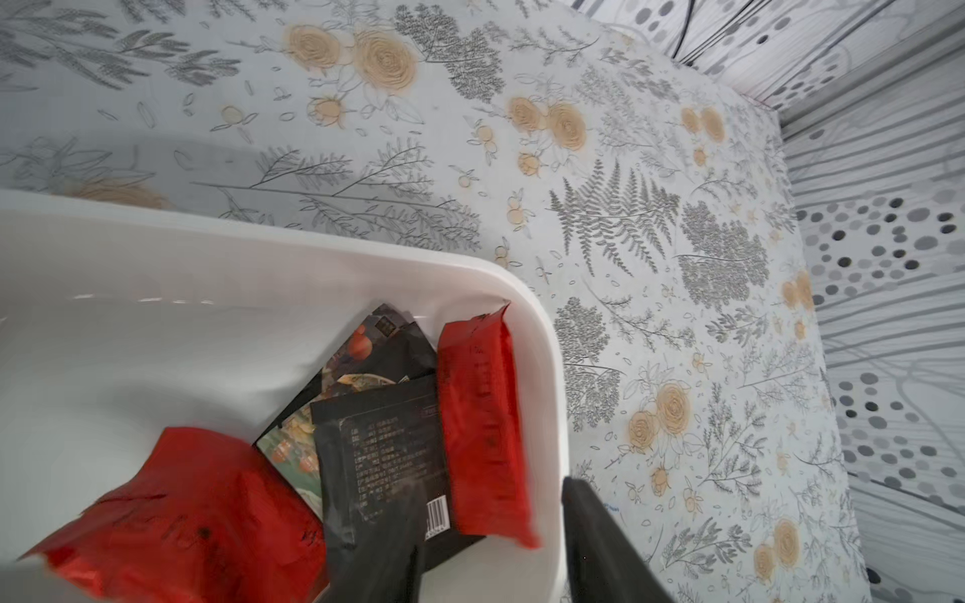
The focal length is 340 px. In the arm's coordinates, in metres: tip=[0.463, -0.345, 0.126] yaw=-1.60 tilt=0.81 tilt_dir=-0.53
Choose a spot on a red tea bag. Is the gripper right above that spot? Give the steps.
Red tea bag: pixel (477, 367)
Going straight down, the gripper lands at: (410, 446)
Offset right in the picture ~ 0.028 m
Offset up in the picture ~ 0.036 m
Picture right, in the arm's axes = (cos(yaw), sin(yaw)) = (cos(-1.60), sin(-1.60)) = (-0.029, -1.000)
Picture up, in the arm's axes = (-sin(yaw), cos(yaw)) = (1.000, -0.029)
Move = offset right * picture right + offset up * picture up = 0.028 * (-0.029, -1.000) + 0.036 * (1.000, -0.029) = (0.035, -0.029) m
Goal = tip + move = (0.463, -0.345) + (0.035, -0.029) = (0.498, -0.374) m
Length of the move = sqrt(0.035**2 + (-0.029)**2) = 0.045 m
Lined up (within 0.02 m)? 0.045 >= 0.02, so no
